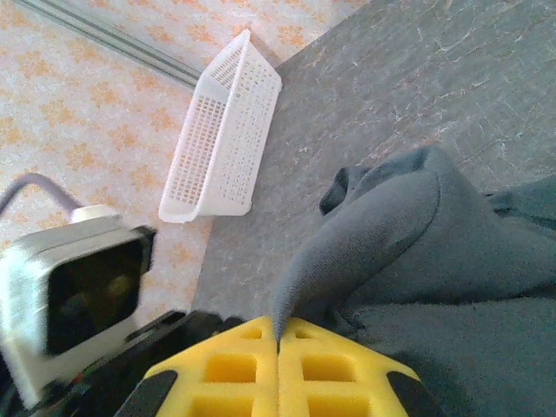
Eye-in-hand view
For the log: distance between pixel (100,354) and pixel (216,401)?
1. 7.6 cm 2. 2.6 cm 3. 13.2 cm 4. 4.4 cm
3.
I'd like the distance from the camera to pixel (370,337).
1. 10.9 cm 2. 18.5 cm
1.
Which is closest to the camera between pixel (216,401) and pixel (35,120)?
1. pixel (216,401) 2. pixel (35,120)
1.
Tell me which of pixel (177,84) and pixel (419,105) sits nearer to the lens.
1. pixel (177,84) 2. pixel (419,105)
2.
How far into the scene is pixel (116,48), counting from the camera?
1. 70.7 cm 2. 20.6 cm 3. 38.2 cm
1.
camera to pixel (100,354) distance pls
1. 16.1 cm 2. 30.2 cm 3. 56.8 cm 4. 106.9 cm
1.
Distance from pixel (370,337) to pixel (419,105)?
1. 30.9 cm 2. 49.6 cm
1.
